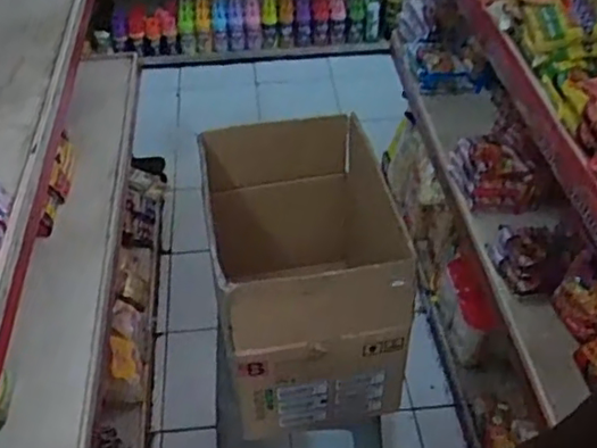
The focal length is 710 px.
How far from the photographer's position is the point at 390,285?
940mm

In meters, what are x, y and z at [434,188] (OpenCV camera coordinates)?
(0.330, -0.086, 1.721)

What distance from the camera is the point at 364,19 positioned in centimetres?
273.9

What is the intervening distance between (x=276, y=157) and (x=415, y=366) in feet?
2.712

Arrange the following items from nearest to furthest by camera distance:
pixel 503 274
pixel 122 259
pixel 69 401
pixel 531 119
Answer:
pixel 531 119
pixel 69 401
pixel 503 274
pixel 122 259

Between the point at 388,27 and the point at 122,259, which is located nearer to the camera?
the point at 122,259

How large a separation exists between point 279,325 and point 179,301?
1.068m

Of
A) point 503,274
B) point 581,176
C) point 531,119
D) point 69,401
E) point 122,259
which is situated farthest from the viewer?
point 122,259

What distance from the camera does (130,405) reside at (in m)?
1.603

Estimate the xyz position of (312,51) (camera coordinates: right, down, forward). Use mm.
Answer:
(53, -677, 2793)

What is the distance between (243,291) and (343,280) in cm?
13.2

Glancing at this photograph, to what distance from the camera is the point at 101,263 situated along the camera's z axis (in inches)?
56.00

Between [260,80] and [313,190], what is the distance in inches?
61.81

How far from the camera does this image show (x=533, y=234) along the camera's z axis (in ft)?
4.431

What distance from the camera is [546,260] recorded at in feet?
4.273

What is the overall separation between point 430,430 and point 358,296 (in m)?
0.883

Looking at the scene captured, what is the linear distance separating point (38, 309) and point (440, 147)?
0.942 metres

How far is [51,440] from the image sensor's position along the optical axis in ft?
3.710

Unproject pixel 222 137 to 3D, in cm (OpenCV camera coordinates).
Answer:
(-12.3, -14.0, 114.1)

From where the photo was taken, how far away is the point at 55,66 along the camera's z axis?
1186mm

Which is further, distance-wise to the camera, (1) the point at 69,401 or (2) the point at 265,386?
(1) the point at 69,401

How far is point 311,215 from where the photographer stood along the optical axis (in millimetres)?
1307

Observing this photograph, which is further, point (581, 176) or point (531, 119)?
point (531, 119)
